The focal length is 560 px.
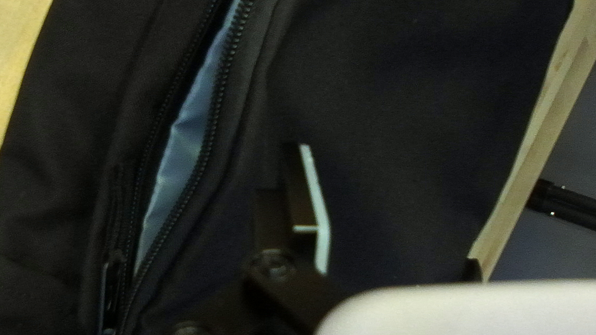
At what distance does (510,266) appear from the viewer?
92.3cm

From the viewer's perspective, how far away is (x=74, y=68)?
238mm

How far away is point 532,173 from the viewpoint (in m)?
0.75

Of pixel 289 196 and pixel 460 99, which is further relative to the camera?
pixel 460 99

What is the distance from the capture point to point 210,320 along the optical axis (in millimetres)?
99

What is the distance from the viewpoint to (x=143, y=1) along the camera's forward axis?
24.0 centimetres

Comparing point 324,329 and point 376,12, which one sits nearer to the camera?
point 324,329

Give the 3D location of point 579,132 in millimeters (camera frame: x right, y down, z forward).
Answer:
(437, -55, 922)

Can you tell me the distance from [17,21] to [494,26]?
0.23 m

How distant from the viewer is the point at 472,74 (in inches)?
11.87

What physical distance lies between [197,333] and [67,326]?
0.18m

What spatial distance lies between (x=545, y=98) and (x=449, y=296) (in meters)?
0.68

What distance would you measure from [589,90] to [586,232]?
227 mm

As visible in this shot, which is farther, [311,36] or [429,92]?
[429,92]

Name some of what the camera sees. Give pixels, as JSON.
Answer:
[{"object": "pale blue-grey strip", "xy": [185, 142]}]

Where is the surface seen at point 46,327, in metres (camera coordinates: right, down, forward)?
(-0.116, 0.074, 0.247)

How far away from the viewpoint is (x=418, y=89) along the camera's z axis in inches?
11.07

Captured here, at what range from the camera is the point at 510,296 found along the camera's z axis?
8.3cm
